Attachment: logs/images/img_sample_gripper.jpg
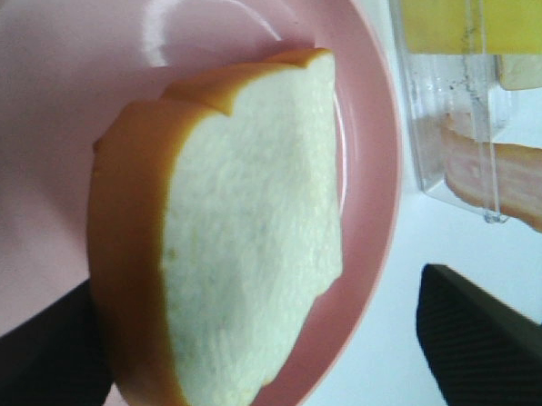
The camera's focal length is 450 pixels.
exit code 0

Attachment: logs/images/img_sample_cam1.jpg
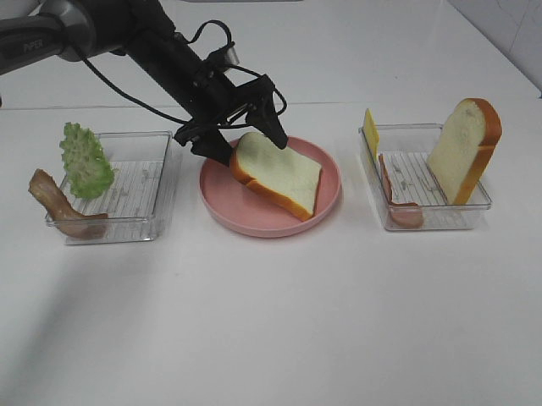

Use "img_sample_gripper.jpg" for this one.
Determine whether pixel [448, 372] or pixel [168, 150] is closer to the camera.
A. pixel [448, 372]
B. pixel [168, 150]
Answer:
B
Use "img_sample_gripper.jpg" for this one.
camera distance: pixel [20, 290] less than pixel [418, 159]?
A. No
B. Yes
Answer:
B
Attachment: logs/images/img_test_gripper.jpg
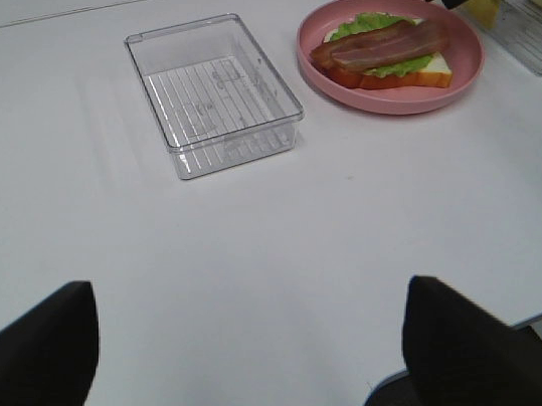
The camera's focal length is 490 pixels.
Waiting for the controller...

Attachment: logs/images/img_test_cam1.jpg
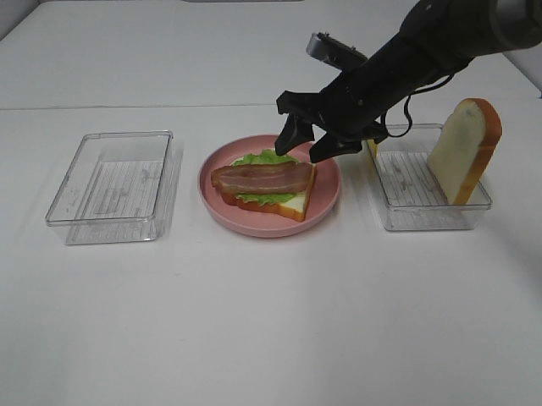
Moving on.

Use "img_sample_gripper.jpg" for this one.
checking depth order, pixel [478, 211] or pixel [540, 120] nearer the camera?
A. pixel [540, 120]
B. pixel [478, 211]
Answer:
B
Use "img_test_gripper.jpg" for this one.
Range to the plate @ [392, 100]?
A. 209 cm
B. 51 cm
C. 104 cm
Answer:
B
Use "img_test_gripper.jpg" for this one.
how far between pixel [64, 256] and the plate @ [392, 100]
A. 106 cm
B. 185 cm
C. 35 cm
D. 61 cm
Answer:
C
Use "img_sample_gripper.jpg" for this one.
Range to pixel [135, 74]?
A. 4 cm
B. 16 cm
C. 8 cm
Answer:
B
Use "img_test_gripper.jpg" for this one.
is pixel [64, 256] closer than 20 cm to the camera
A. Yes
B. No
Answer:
B
